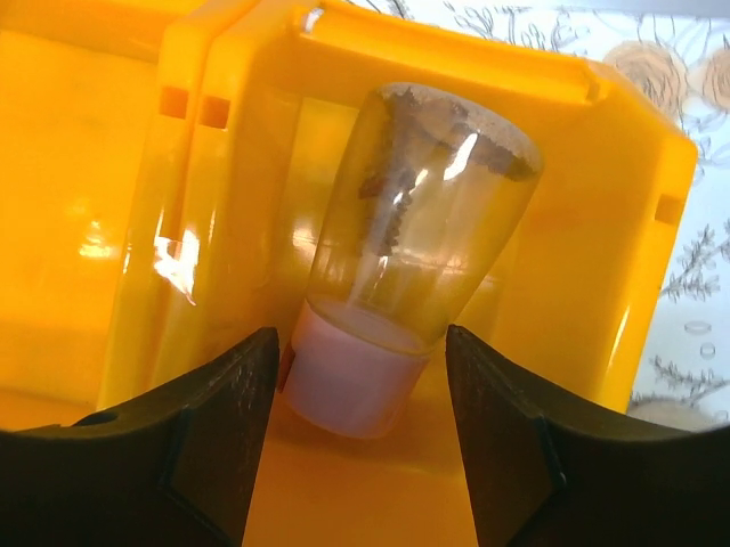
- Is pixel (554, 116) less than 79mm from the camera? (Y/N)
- N.
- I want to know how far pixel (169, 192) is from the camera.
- Approximately 116mm.
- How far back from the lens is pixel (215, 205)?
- I'd say 118mm.
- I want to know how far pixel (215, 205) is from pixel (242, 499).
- Around 74mm, point to point.
